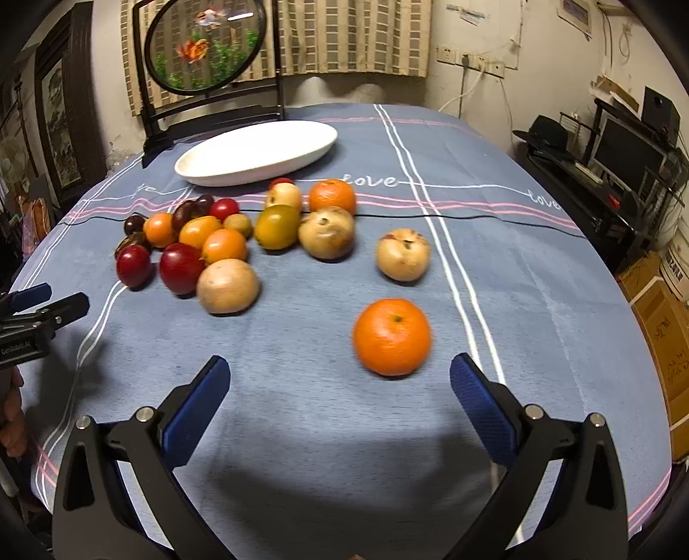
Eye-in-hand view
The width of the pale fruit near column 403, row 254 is 40 mm.
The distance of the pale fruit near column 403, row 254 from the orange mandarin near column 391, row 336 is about 71 mm.
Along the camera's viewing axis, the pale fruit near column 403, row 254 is 179 mm out.
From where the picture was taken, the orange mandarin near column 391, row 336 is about 127 mm away.
